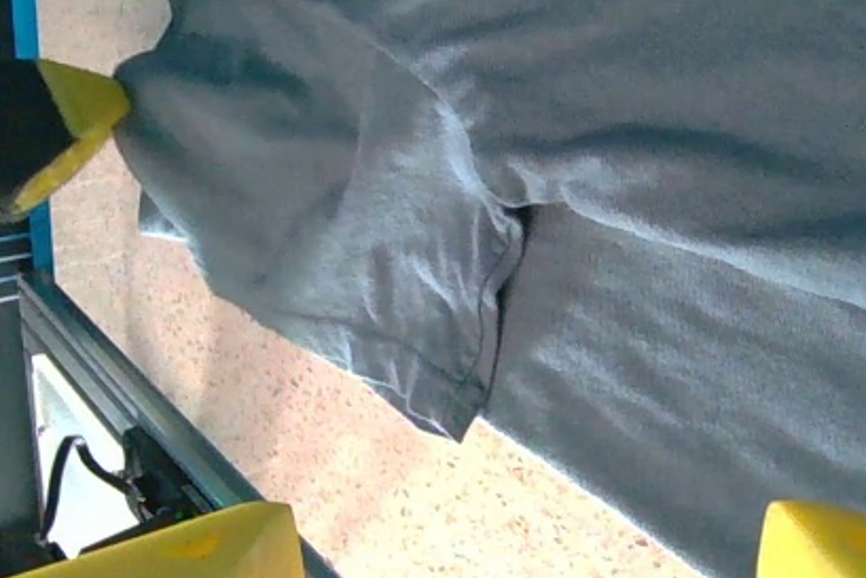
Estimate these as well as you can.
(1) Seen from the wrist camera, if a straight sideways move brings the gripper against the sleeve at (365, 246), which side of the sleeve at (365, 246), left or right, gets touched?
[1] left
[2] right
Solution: [2]
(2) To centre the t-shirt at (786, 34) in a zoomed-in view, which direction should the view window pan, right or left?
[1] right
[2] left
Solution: [1]
